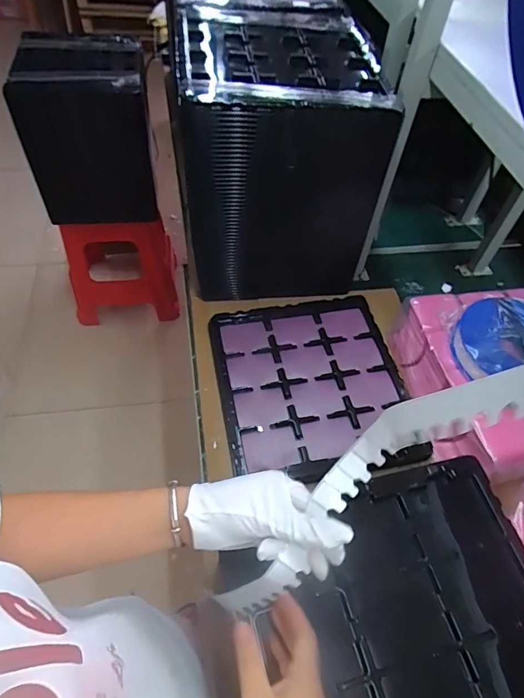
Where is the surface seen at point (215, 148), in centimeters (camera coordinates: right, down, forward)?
(-7.5, -32.2, 71.8)

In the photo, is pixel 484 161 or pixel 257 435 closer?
pixel 257 435

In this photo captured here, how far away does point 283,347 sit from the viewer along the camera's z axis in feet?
2.789

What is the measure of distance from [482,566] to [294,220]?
65.0 cm

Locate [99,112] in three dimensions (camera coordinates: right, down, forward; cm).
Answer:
(-42.4, -61.5, 117.4)

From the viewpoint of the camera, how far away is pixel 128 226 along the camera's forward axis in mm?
1479

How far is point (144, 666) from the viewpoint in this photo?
318 mm

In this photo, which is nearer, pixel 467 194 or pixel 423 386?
pixel 423 386

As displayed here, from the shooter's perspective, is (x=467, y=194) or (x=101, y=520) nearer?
(x=101, y=520)

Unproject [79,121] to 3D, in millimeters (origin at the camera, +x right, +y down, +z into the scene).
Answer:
(-480, -596, 1183)

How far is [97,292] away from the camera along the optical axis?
5.678 ft

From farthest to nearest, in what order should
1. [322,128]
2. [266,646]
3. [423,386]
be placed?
[423,386]
[322,128]
[266,646]

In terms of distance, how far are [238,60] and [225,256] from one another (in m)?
0.348

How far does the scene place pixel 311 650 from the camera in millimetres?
356

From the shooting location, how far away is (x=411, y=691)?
412 mm

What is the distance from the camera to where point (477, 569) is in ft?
1.598

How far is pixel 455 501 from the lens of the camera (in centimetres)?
53.1

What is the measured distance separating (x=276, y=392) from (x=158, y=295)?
108.9 centimetres

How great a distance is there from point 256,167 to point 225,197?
0.306 feet

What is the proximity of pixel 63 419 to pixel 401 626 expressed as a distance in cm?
139.4

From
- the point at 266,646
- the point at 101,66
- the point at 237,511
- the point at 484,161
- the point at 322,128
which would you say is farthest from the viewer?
the point at 101,66

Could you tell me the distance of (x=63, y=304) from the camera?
6.212 feet

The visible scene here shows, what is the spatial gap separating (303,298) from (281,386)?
0.237m
